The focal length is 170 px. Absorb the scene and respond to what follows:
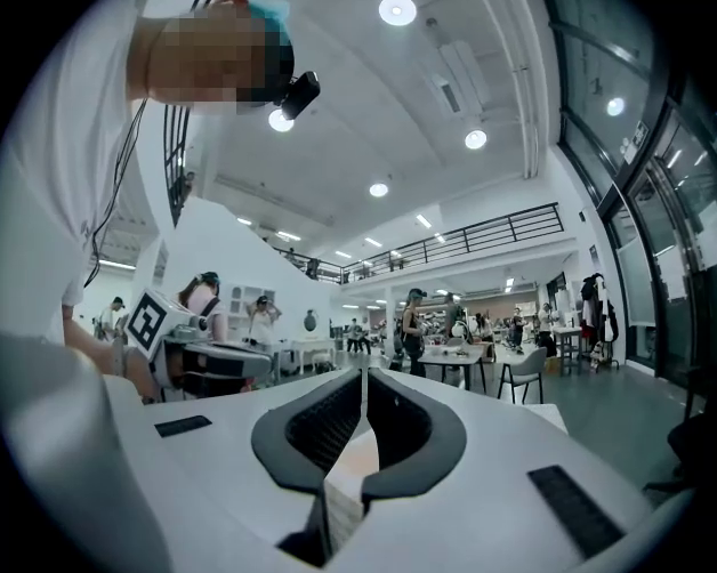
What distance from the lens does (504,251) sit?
340.2 cm

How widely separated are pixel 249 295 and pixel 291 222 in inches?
227.69

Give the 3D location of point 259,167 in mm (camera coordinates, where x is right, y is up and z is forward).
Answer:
(-3430, 4105, 4819)

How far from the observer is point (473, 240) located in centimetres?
427.1

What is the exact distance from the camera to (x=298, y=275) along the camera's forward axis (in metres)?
4.499

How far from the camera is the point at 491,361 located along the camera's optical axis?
234.2cm

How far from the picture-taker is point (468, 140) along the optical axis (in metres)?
2.826

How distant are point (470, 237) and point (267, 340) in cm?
558.2

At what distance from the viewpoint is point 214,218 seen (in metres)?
2.958

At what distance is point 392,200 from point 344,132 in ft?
9.699

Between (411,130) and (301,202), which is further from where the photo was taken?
(301,202)

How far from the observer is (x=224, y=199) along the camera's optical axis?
5912 millimetres

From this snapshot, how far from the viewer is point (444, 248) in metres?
4.892

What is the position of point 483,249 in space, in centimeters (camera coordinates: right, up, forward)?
(323.9, 97.1, 383.2)

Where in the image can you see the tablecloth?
[338,511]

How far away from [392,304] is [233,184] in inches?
293.82

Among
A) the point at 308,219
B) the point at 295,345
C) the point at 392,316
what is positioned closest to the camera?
the point at 295,345

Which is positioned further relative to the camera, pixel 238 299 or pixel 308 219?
pixel 308 219
